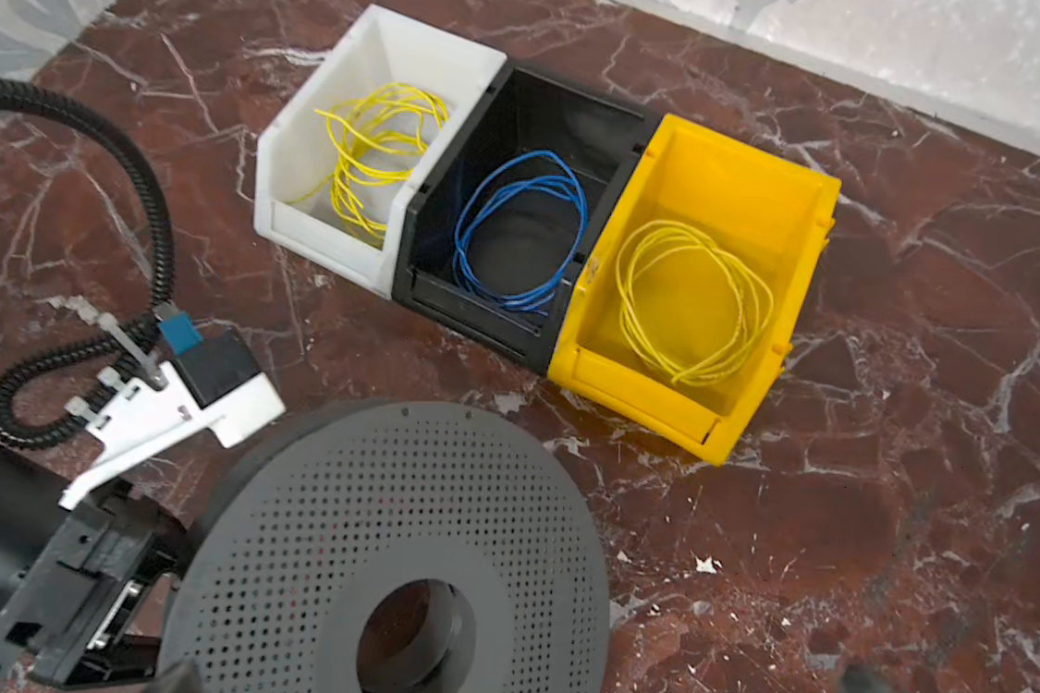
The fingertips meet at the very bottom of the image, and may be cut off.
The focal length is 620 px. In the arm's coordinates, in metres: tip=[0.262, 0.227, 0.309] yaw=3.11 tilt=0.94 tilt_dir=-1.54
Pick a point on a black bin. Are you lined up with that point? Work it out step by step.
Black bin: pixel (536, 113)
Spot straight below the gripper: (539, 679)
Error right in the image: about 0.006 m
Error up in the image: about 0.353 m
Image right, in the arm's axes = (cos(yaw), sin(yaw)) = (cos(3.11), sin(3.11)) = (-1.000, 0.032)
Image up, in the arm's axes = (-sin(yaw), cos(yaw)) = (-0.032, -1.000)
Move = error right * image right + error up * image up = 0.006 * (-1.000, 0.032) + 0.353 * (-0.032, -1.000) = (-0.017, -0.353) m
Goal = tip + move = (0.262, 0.227) + (-0.017, -0.353) = (0.245, -0.126) m
Distance to move = sqrt((-0.017)^2 + (-0.353)^2) = 0.353 m
Lined up (within 0.02 m)? 0.353 >= 0.02, so no
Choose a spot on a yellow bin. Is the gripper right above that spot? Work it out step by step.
Yellow bin: pixel (709, 182)
Spot straight below the gripper: (539, 679)
Error right in the image: about 0.126 m
Error up in the image: about 0.289 m
Image right, in the arm's axes = (cos(yaw), sin(yaw)) = (cos(3.11), sin(3.11)) = (-1.000, 0.032)
Image up, in the arm's axes = (-sin(yaw), cos(yaw)) = (-0.032, -1.000)
Move = error right * image right + error up * image up = 0.126 * (-1.000, 0.032) + 0.289 * (-0.032, -1.000) = (-0.135, -0.285) m
Goal = tip + move = (0.262, 0.227) + (-0.135, -0.285) = (0.127, -0.058) m
Distance to move = sqrt((-0.135)^2 + (-0.285)^2) = 0.315 m
Lined up (within 0.02 m)? 0.315 >= 0.02, so no
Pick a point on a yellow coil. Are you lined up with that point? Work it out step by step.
Yellow coil: pixel (659, 240)
Spot straight below the gripper: (539, 679)
Error right in the image: about 0.089 m
Error up in the image: about 0.255 m
Image right, in the arm's axes = (cos(yaw), sin(yaw)) = (cos(3.11), sin(3.11)) = (-1.000, 0.032)
Image up, in the arm's axes = (-sin(yaw), cos(yaw)) = (-0.032, -1.000)
Move = error right * image right + error up * image up = 0.089 * (-1.000, 0.032) + 0.255 * (-0.032, -1.000) = (-0.097, -0.252) m
Goal = tip + move = (0.262, 0.227) + (-0.097, -0.252) = (0.165, -0.025) m
Distance to move = sqrt((-0.097)^2 + (-0.252)^2) = 0.270 m
Lined up (within 0.02 m)? 0.270 >= 0.02, so no
